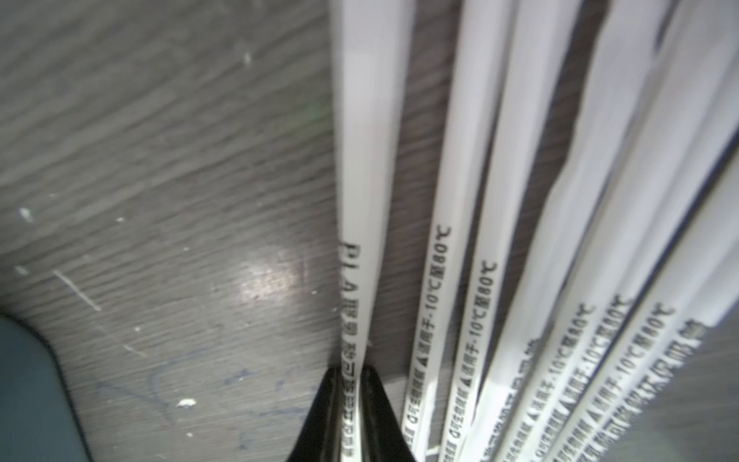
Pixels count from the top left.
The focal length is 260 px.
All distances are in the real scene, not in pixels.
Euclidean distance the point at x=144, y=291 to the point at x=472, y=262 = 10.0 cm
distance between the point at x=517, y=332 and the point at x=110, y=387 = 15.5 cm
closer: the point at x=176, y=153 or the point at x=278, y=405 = the point at x=176, y=153
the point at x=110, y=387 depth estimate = 10.5 cm
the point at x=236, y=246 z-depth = 7.3 cm
